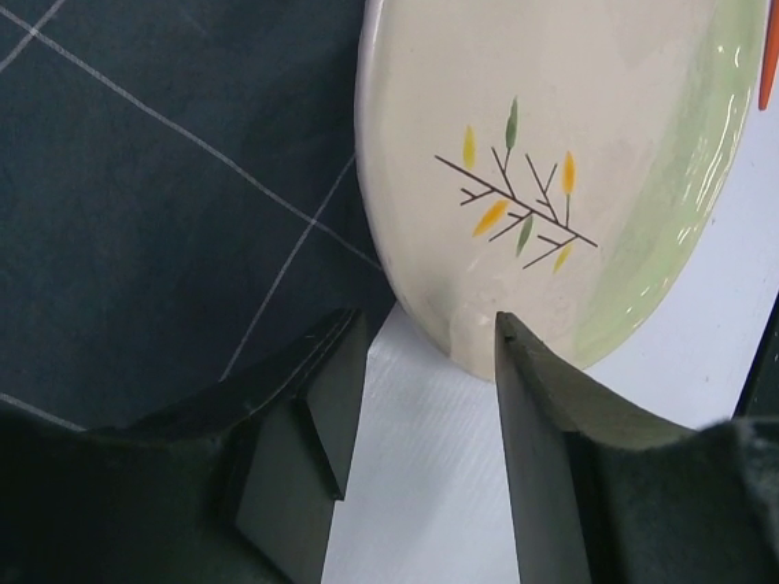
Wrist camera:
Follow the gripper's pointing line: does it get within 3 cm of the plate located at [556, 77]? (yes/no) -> No
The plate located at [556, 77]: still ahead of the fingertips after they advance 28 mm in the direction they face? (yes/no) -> Yes
